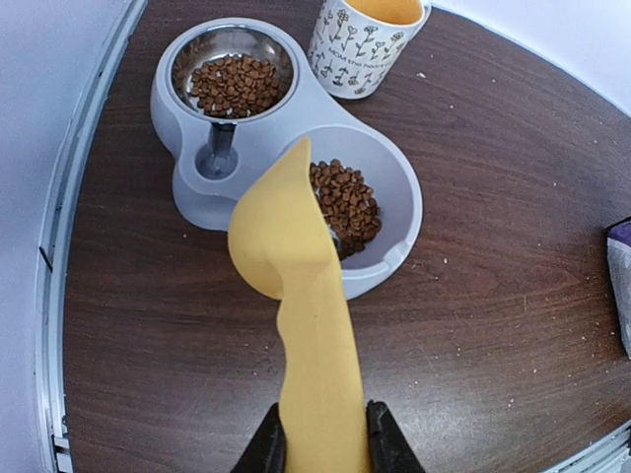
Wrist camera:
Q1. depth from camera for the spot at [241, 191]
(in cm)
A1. 23.6cm

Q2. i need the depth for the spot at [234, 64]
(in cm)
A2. 28.4cm

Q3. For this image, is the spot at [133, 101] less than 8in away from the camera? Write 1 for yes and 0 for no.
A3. 0

